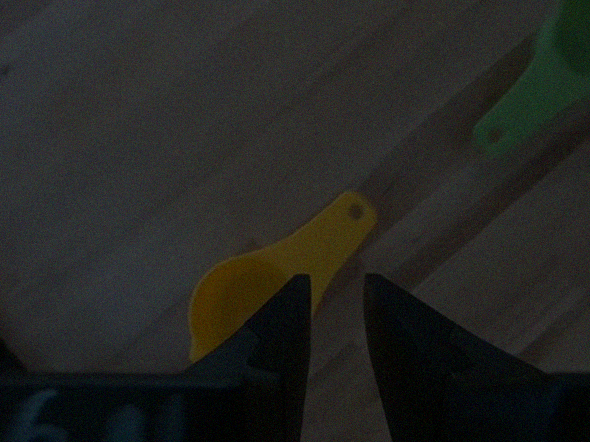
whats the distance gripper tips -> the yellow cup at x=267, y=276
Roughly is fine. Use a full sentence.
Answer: Right now, the yellow cup at x=267, y=276 is 138 millimetres from the gripper tips.
